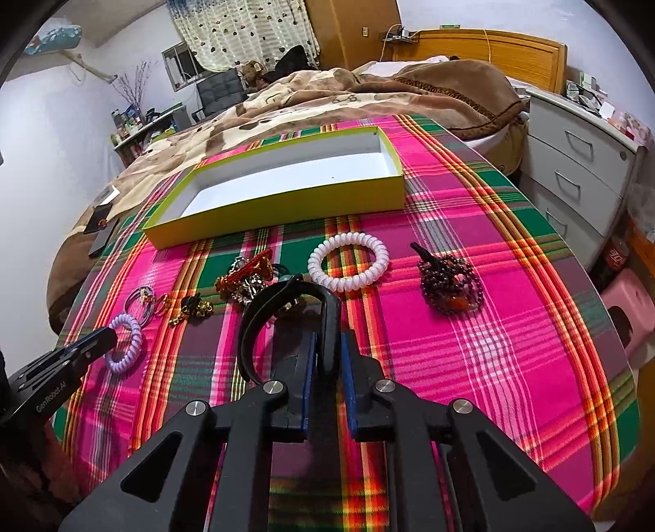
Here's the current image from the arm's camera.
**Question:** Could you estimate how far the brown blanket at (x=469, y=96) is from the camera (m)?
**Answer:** 0.561 m

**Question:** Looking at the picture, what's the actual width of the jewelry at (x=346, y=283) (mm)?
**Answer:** 56 mm

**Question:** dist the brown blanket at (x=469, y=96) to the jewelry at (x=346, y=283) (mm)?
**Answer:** 838 mm

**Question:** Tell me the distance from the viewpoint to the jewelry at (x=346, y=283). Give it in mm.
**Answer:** 159 mm

